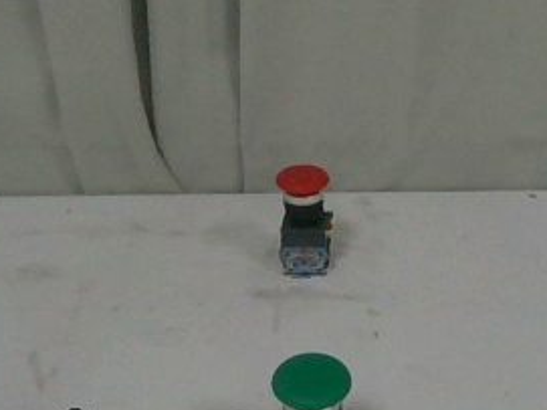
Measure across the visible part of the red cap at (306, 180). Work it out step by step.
True size ≈ 3.8 cm
Endpoints: (275, 180), (330, 180)
Size in the image = 330 - 275 = 55 px
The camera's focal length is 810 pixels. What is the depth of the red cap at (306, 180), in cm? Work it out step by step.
Depth = focal length · true size / size in the image = 810 · 3.8 / 55 = 56.0 cm
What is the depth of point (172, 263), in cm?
61.3
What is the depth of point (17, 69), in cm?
62.8
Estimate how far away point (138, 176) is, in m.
0.693
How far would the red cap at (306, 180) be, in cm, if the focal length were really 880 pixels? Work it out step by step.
Depth = focal length · true size / size in the image = 880 · 3.8 / 55 = 60.8 cm
